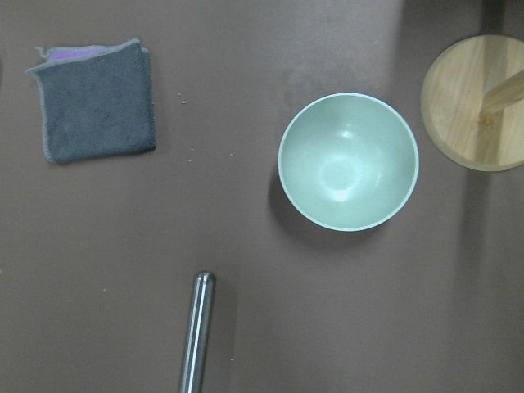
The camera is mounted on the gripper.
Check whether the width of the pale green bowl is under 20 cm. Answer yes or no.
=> Yes.
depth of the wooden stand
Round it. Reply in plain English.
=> The wooden stand appears at a camera distance of 41 cm.
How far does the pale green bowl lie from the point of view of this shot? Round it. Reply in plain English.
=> The camera is separated from the pale green bowl by 41 cm.
